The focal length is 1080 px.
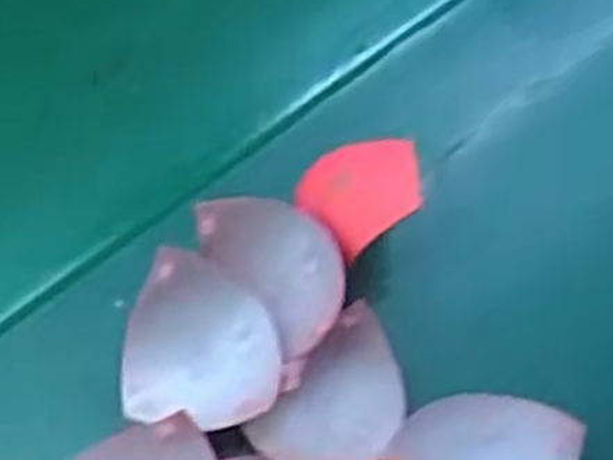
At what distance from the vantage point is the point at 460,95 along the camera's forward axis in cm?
45.1

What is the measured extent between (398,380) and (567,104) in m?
0.150

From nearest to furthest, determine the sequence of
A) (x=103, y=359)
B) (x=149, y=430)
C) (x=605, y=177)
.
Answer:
(x=149, y=430), (x=103, y=359), (x=605, y=177)

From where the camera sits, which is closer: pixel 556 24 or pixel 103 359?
pixel 103 359

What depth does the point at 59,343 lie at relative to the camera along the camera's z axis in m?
0.400

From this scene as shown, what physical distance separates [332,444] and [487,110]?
0.516 ft

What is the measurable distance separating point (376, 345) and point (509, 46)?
0.495ft

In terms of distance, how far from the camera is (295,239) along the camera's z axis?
1.273 feet

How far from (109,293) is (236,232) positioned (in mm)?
56

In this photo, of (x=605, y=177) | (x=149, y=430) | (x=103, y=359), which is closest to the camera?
(x=149, y=430)

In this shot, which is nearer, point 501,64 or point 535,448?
point 535,448

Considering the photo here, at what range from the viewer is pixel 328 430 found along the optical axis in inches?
15.08

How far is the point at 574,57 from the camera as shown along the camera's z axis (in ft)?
1.521

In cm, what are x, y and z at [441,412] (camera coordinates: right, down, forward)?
(4.7, 6.4, 37.9)

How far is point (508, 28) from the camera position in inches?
18.02

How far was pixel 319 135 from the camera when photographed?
432 mm

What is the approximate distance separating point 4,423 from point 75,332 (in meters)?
0.044

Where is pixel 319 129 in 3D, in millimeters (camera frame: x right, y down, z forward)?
(5, -40, 433)

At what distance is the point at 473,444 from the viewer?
0.374 metres

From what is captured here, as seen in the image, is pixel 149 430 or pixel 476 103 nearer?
pixel 149 430

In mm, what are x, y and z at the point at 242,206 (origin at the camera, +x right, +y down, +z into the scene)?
(-23, -8, 388)

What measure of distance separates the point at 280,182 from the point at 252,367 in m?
0.088

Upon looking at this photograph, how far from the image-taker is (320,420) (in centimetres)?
38.3
